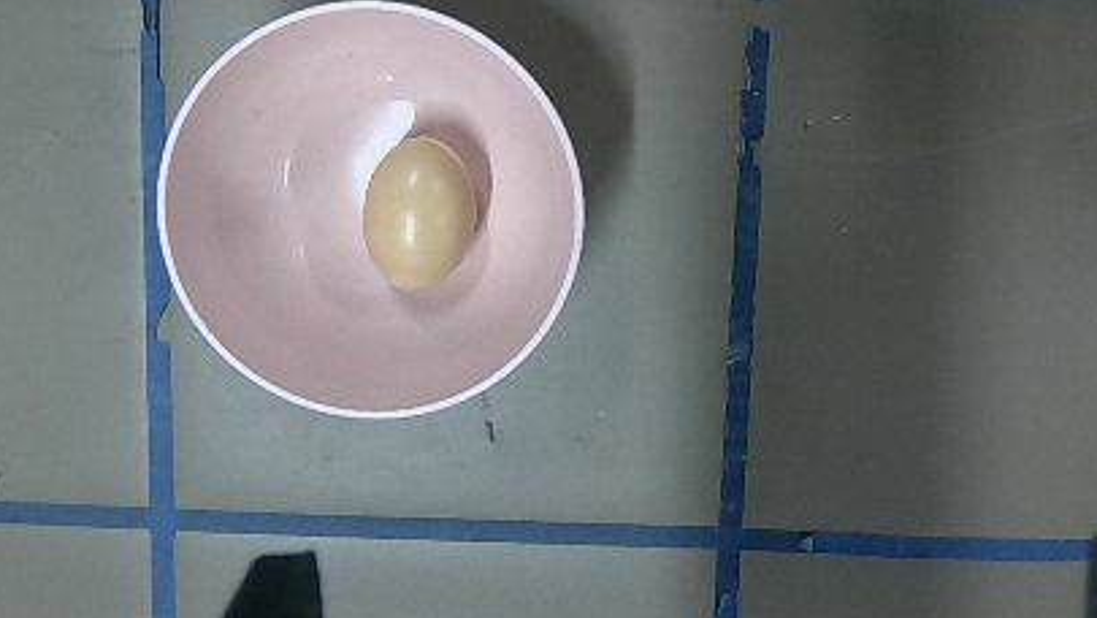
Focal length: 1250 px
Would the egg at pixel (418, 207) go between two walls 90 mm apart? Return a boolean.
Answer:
True
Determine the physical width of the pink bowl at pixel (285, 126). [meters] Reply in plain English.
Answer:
The pink bowl at pixel (285, 126) is roughly 0.153 m across.
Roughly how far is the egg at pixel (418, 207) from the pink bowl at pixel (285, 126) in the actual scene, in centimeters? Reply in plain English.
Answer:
The pink bowl at pixel (285, 126) lies at a distance from the egg at pixel (418, 207) of about 6.7 cm.
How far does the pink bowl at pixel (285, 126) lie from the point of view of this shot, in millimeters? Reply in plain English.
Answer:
The pink bowl at pixel (285, 126) lies at roughly 493 mm from the camera.
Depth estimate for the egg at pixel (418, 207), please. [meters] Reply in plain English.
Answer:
From the viewpoint of this photo, the egg at pixel (418, 207) is 0.471 m away.
